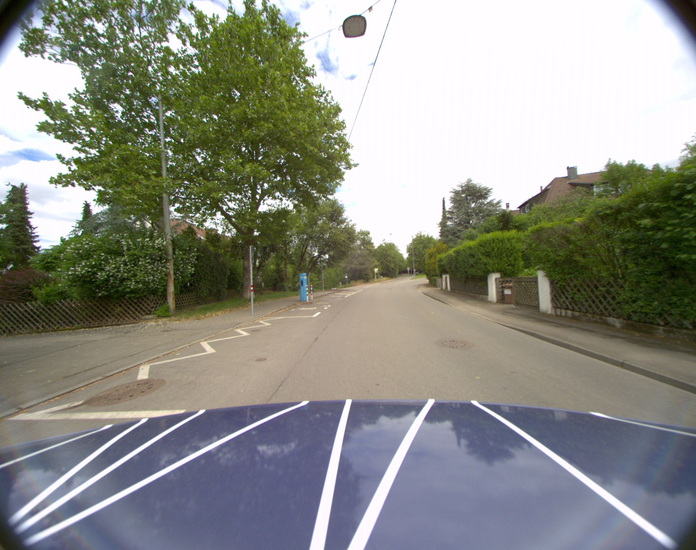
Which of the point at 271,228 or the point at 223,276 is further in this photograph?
the point at 223,276

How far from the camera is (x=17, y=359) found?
566 cm

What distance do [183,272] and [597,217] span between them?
547 inches

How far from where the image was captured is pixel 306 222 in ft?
86.7

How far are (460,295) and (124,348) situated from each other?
595 inches

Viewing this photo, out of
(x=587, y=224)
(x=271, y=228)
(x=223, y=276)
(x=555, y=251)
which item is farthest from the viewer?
(x=223, y=276)

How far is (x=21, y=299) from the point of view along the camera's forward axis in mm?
9069

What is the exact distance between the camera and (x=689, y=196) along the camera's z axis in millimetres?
4036

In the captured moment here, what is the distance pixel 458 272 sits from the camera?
1624cm

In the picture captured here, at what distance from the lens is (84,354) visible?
5.97 meters

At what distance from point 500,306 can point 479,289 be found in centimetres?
323

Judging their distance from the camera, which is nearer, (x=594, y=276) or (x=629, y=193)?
(x=629, y=193)

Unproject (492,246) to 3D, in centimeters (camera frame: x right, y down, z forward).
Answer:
(685, -149, 1167)

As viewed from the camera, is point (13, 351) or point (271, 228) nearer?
point (13, 351)

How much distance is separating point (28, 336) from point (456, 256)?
19.9m

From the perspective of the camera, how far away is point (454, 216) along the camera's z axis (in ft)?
128

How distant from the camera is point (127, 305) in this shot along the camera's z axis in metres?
9.30

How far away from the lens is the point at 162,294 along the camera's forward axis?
387 inches

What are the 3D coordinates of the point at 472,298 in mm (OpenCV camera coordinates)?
(6689, 1129, 13218)

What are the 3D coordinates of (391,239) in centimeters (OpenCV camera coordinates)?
(1367, -1231, 7902)

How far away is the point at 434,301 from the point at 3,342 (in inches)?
691

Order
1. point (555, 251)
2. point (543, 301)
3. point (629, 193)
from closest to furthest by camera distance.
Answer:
point (629, 193)
point (555, 251)
point (543, 301)

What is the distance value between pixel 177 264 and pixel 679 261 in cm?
1416
